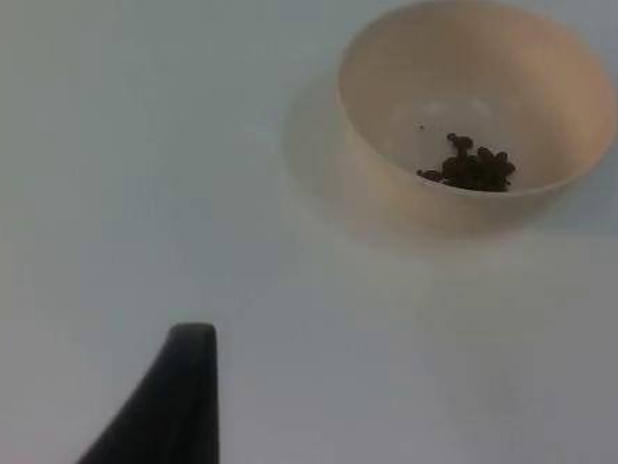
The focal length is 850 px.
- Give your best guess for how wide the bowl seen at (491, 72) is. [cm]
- 14.3cm
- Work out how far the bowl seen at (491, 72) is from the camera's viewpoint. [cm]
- 51.4cm
